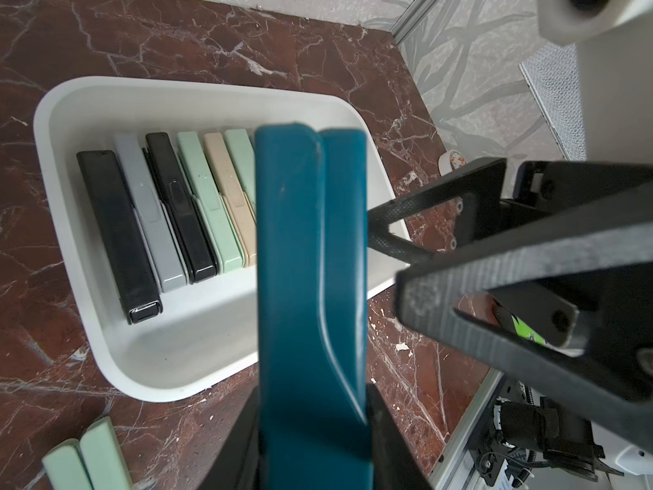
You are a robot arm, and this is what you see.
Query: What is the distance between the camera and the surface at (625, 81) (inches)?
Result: 3.8
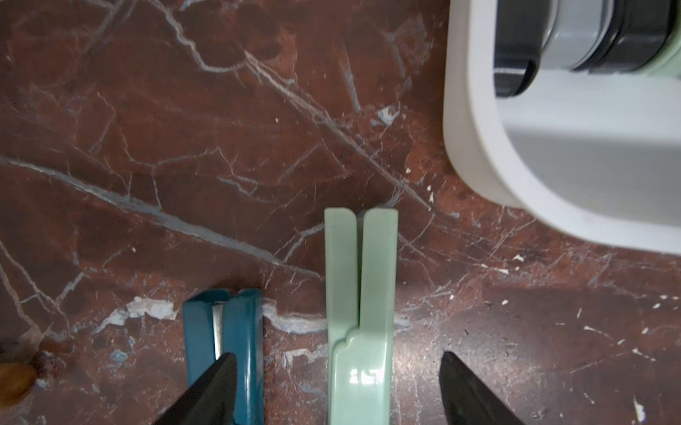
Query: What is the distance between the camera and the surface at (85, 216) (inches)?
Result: 6.4
